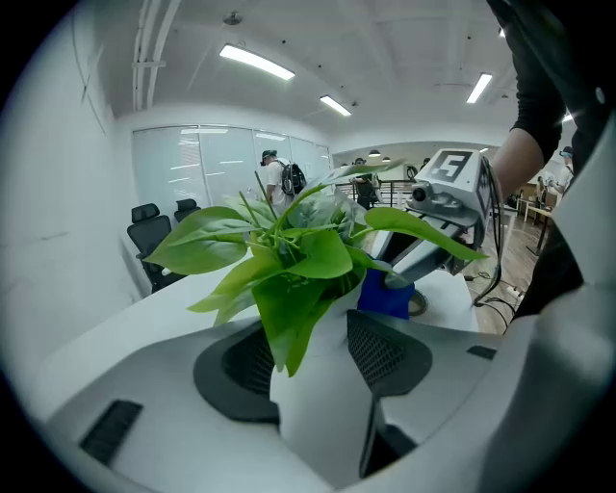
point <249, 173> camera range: 2.60 m
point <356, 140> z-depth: 4.09 m
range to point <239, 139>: 2.26 m
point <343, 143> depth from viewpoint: 4.37 m
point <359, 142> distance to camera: 4.09 m
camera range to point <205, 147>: 1.85 m
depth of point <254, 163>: 2.63 m
